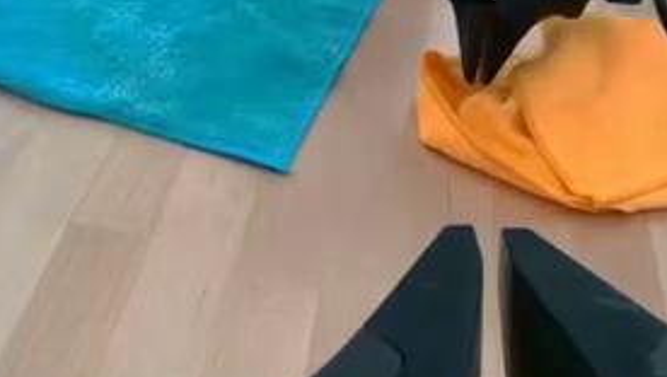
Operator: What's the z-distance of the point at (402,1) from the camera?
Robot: Approx. 633 millimetres
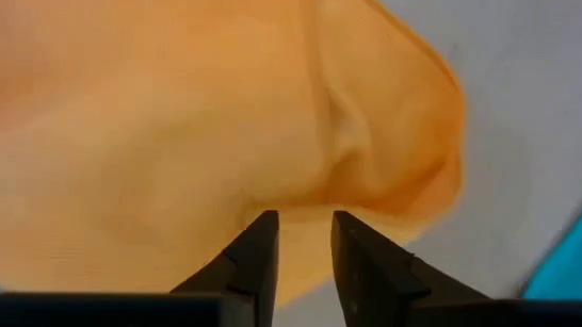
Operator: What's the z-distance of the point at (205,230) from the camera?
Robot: Approx. 154 millimetres
